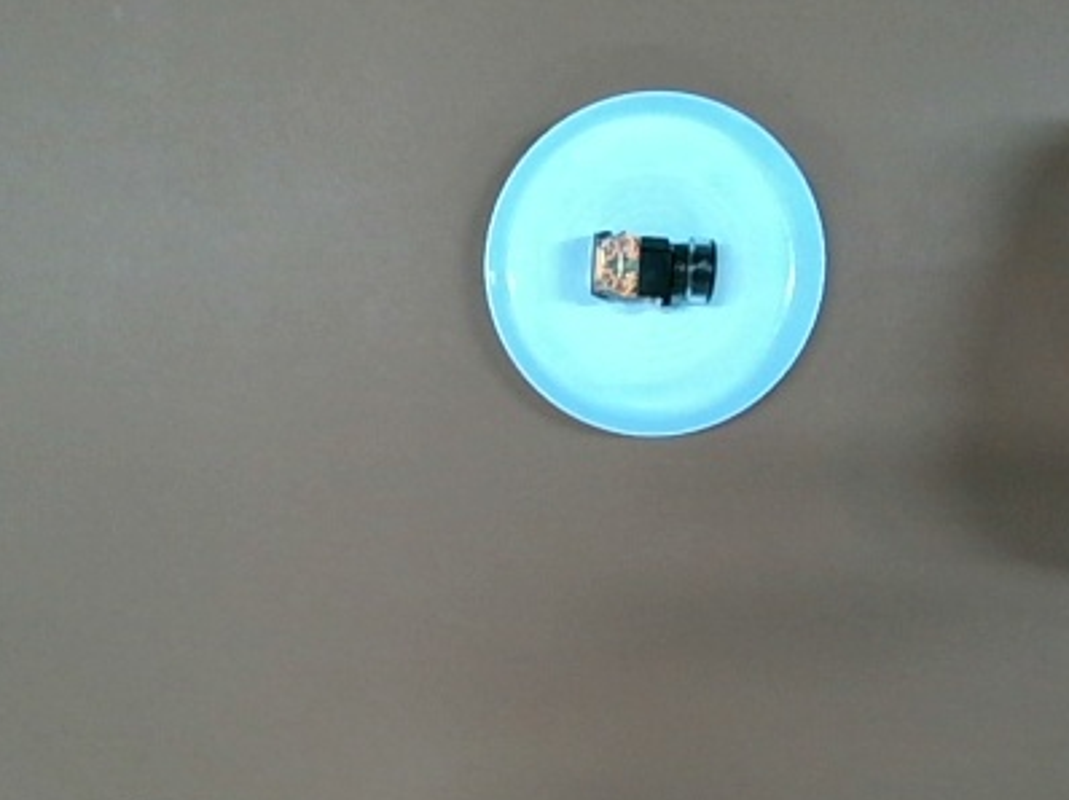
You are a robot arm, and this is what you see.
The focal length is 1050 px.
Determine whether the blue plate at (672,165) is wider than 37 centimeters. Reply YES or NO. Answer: NO.
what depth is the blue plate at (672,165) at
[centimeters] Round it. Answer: 57 centimeters.
